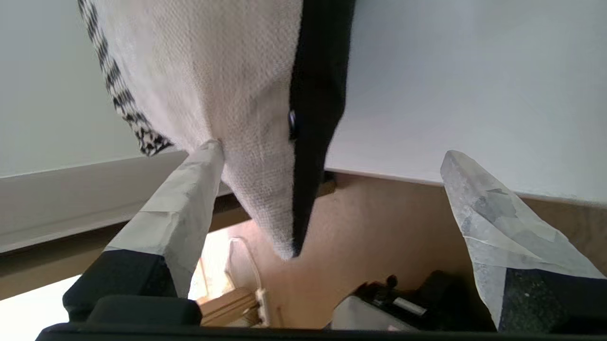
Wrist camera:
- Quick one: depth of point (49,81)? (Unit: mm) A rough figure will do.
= 447
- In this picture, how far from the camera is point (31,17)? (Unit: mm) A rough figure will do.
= 425
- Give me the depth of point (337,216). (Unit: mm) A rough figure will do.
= 1019
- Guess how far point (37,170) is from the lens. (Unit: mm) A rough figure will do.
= 457
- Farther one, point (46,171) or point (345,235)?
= point (345,235)
